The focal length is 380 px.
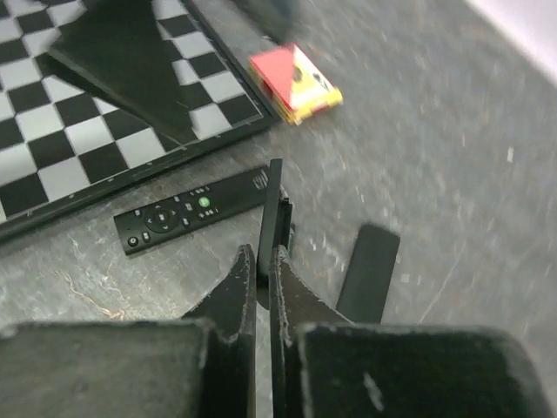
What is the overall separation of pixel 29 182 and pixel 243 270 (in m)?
0.298

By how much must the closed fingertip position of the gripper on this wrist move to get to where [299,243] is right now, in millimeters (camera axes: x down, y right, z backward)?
(15, 25, -200)

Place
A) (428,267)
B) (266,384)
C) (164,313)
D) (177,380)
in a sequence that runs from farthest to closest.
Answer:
1. (428,267)
2. (164,313)
3. (266,384)
4. (177,380)

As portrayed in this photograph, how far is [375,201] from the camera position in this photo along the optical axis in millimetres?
381

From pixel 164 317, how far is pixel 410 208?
25.5 cm

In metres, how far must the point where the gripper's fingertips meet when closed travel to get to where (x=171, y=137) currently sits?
0.088

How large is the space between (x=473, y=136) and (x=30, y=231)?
46.7 cm

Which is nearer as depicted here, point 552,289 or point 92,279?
point 92,279

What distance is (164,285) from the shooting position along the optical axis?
0.317m

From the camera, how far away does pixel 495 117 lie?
456 mm

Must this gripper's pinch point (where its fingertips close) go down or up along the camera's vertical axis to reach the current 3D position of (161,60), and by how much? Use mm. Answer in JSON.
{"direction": "up", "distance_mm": 96}

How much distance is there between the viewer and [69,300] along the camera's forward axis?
0.990 ft

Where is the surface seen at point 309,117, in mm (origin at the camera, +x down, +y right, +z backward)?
(-102, 34, -420)

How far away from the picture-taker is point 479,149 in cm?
43.0

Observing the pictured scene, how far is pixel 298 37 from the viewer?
477 mm

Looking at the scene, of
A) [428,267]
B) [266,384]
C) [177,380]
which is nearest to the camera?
[177,380]

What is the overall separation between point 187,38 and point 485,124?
361 mm

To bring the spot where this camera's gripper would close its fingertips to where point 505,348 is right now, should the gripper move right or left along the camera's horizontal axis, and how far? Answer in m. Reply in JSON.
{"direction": "right", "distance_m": 0.026}

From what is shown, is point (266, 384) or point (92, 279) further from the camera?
point (92, 279)

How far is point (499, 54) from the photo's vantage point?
513mm

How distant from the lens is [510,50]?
518 mm

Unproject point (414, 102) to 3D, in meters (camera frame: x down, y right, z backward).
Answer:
(-0.127, 0.162, -0.451)

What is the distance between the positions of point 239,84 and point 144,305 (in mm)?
245

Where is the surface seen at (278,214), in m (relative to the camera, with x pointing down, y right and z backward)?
(0.002, 0.000, -0.152)

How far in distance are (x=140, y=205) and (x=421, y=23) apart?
0.450 m

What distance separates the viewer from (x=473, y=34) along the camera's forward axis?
1.727ft

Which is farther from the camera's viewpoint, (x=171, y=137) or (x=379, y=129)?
(x=379, y=129)
